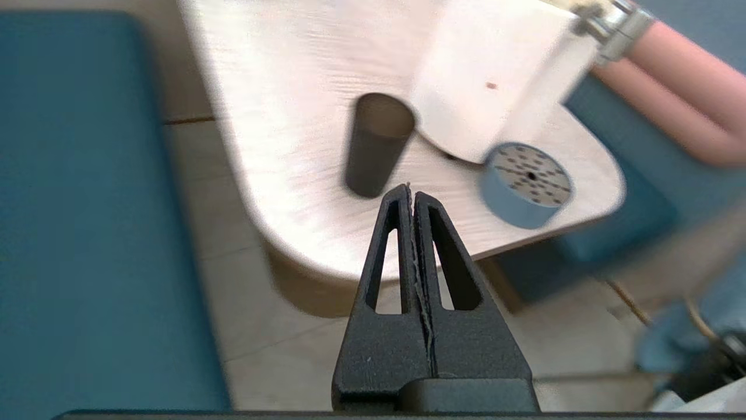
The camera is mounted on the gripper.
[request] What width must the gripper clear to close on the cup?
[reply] About 0.066m across.
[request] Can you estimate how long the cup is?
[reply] That's around 0.129m.
